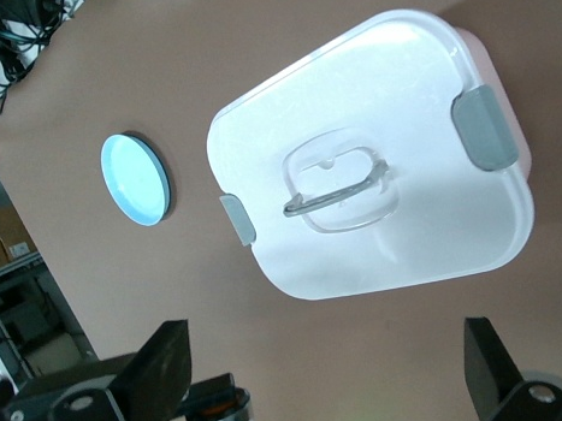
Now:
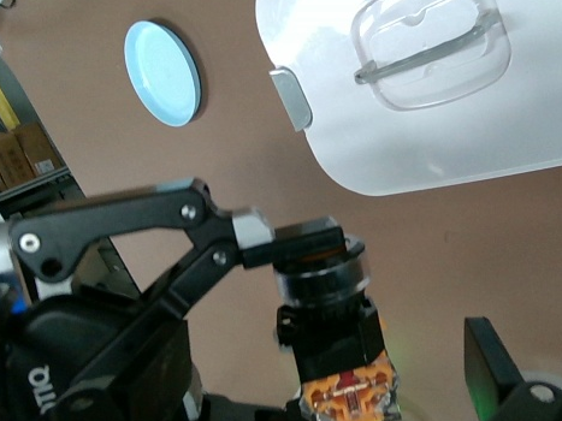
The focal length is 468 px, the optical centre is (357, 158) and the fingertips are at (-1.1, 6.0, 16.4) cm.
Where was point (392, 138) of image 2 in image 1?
[320, 254]
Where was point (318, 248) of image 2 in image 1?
[216, 403]
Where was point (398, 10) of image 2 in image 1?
[316, 156]
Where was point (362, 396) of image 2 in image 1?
out of view
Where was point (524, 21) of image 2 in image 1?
[404, 171]
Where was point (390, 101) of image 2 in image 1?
[316, 224]
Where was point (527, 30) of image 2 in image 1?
[407, 178]
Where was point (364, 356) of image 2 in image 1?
out of view
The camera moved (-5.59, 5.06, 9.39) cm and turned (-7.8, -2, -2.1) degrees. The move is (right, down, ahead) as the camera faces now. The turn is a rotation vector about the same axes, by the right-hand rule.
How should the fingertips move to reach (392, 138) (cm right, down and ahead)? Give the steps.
Same point in image 1: (320, 254)
Lens distortion: small
Without the rotation = (320, 254) rotated by (7.8, 2, 2.1) degrees = (335, 188)
Parallax in x = 335 − 392 = -57 px
Pixels from centre = 335 − 357 = -22 px
Depth = (focal length × move right − pixels from centre × move ahead) ÷ parallax = (468 × (-5.59) − (-22) × 9.39) ÷ (-57) = (-2616.12 − (-206.58)) ÷ (-57) = -2409.54 ÷ (-57) = 42.3 cm
Right of the camera = (x − centre x) × depth ÷ focal length = (392 − 357) × 42.3 ÷ 468 = 3.2 cm
Down from the camera = (y − centre y) × depth ÷ focal length = (138 − 158) × 42.3 ÷ 468 = -1.8 cm
Offset = (right, down, depth) − fingertips = (3.2, -1.8, 42.3) − (-1.1, 6.0, 16.4) = (4.3, -7.8, 25.9) cm
Between the fingers? no
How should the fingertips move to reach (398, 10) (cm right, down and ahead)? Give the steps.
Same point in image 1: (316, 156)
Lens distortion: small
Without the rotation = (316, 156) rotated by (7.8, 2, 2.1) degrees = (333, 91)
Parallax in y = 91 − 10 = 81 px
Pixels from centre = 91 − 158 = -67 px
Depth = (focal length × move down − pixels from centre × move ahead) ÷ parallax = (468 × 5.06 − (-67) × 9.39) ÷ 81 = (2368.08 − (-629.13)) ÷ 81 = 2997.21 ÷ 81 = 37.0 cm
Right of the camera = (x − centre x) × depth ÷ focal length = (398 − 357) × 37.0 ÷ 468 = 3.2 cm
Down from the camera = (y − centre y) × depth ÷ focal length = (10 − 158) × 37.0 ÷ 468 = -11.7 cm
Offset = (right, down, depth) − fingertips = (3.2, -11.7, 37.0) − (-1.1, 6.0, 16.4) = (4.3, -17.7, 20.6) cm
Between the fingers? no
